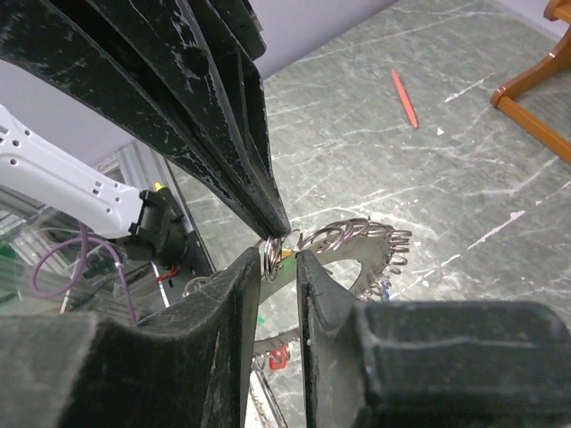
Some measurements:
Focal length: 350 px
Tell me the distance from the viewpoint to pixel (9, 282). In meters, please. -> approx. 0.714 m
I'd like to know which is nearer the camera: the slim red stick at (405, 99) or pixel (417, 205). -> pixel (417, 205)
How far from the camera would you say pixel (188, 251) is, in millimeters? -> approx. 579 mm
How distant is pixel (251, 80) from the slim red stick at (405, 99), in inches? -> approx. 21.0 in
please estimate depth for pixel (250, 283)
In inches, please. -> approx. 5.0 in
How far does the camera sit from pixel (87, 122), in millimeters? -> approx. 670 mm
